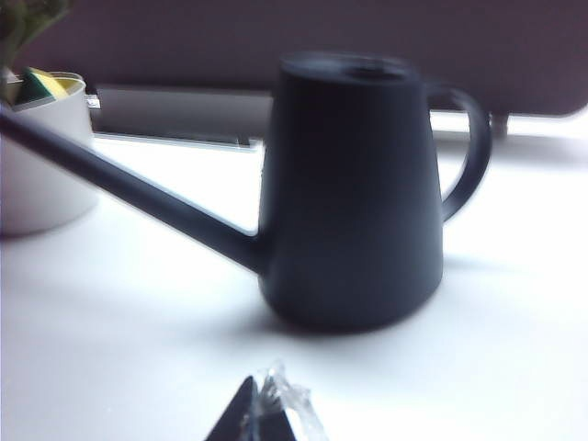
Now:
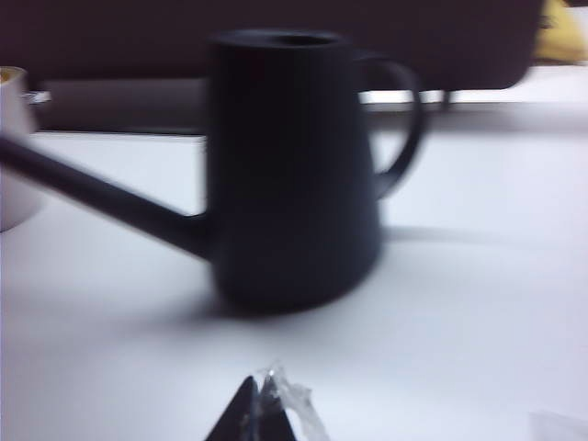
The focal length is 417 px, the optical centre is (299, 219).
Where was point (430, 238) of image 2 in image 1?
[491, 269]
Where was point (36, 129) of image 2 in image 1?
[90, 131]
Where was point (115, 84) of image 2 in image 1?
[168, 90]
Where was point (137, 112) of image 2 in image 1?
[187, 119]
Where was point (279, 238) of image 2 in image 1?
[339, 259]
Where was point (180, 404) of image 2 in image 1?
hidden
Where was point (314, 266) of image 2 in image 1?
[372, 291]
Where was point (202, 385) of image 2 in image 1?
hidden
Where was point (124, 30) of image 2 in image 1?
[181, 39]
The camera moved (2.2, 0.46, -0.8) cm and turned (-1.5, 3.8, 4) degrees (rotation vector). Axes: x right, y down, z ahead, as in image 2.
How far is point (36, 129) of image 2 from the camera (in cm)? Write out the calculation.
Same point in image 1: (90, 131)
Lens distortion: small
Without the rotation = (90, 131) rotated by (1.5, -3.8, -4) degrees = (46, 132)
Shift in x = 46 - 36 = 10 px
Pixels from centre = 46 - 299 = -253 px
Depth = (focal length · move right - pixels from centre · move ahead) / shift = (417 · 2.2 - (-253) · (-0.8)) / 10 = (917.4 - 202.4) / 10 = 715 / 10 = 71.5 cm
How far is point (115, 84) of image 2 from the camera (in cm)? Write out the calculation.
Same point in image 1: (168, 90)
Lens distortion: small
Without the rotation = (168, 90) rotated by (1.5, -3.8, -4) degrees = (126, 85)
Shift in x = 126 - 115 = 11 px
Pixels from centre = 126 - 299 = -173 px
Depth = (focal length · move right - pixels from centre · move ahead) / shift = (417 · 2.2 - (-173) · (-0.8)) / 11 = (917.4 - 138.4) / 11 = 779 / 11 = 70.8 cm
